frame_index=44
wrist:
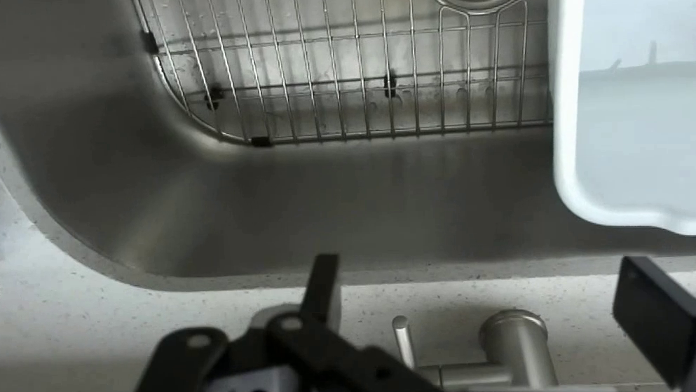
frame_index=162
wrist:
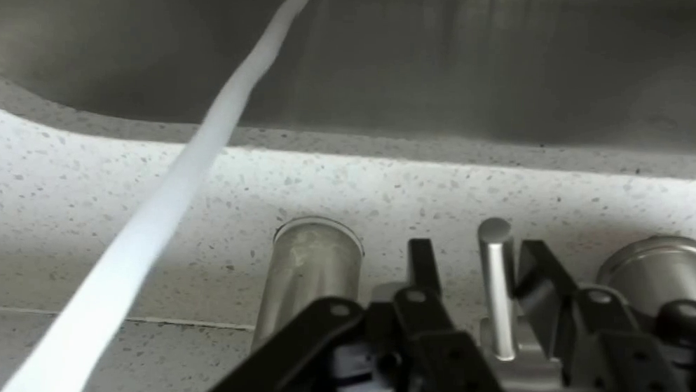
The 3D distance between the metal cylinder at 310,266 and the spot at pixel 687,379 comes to 0.150 m.
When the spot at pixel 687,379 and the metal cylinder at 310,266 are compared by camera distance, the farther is the metal cylinder at 310,266.
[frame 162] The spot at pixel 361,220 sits 0.244 m from the camera.
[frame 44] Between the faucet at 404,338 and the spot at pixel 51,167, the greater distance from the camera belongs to the spot at pixel 51,167.
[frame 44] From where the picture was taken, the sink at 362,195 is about 0.494 m away.
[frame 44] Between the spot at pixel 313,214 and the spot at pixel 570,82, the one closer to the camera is the spot at pixel 570,82.
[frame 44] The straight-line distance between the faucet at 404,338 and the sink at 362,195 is 0.206 m.
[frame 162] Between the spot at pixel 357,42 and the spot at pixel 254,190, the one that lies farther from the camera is the spot at pixel 357,42.
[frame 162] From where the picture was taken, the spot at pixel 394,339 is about 0.117 m away.
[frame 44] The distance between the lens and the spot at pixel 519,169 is 0.491 m.
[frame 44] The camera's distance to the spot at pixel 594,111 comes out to 0.462 m.
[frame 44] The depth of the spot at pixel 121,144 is 0.490 m.
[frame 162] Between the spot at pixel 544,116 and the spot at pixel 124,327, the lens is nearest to the spot at pixel 544,116.
